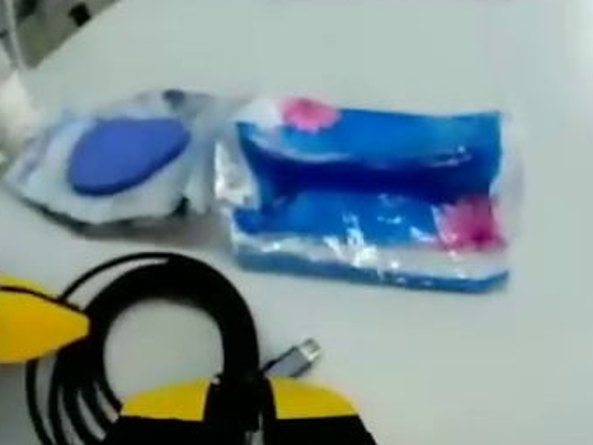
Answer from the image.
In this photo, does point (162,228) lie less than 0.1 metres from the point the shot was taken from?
No
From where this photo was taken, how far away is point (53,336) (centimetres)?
11.8 centimetres or so.
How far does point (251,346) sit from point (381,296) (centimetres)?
The distance is about 5.5 centimetres.
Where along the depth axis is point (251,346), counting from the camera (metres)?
The depth is 0.139 metres.
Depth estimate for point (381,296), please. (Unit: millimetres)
Close to 144 millimetres.
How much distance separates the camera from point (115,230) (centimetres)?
Maybe 19.6 centimetres.
